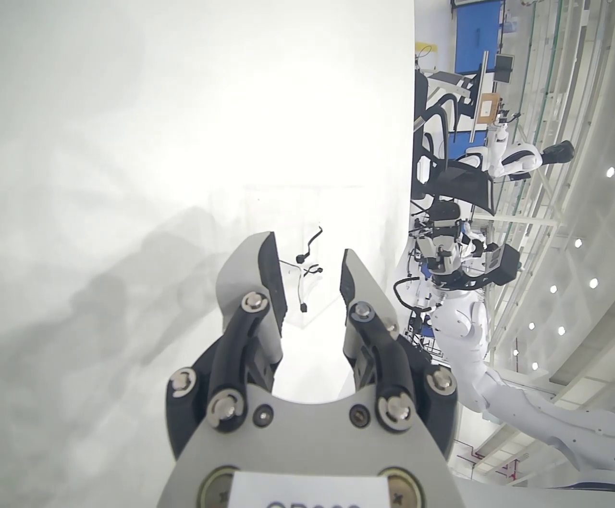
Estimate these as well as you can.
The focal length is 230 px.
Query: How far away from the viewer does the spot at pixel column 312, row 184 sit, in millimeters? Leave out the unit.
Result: 203
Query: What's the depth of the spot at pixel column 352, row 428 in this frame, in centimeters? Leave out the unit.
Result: 5.7
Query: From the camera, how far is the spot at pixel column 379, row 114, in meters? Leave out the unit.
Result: 0.313
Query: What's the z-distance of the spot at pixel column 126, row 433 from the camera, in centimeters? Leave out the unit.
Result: 10.1
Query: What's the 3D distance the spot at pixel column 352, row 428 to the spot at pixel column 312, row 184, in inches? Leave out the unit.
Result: 7.1
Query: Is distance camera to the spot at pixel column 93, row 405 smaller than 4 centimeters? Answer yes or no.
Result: No
